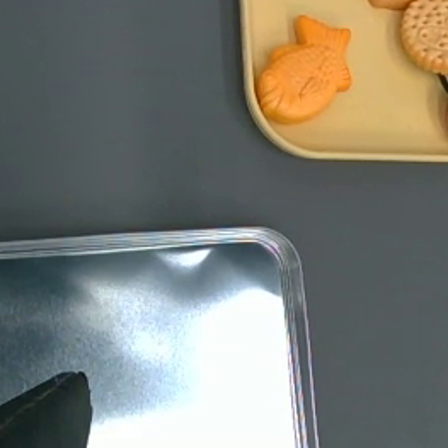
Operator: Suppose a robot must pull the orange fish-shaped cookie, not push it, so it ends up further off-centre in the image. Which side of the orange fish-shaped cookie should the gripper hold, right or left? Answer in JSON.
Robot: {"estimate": "right"}
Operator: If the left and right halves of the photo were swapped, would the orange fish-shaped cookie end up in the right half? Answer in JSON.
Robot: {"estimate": "no"}
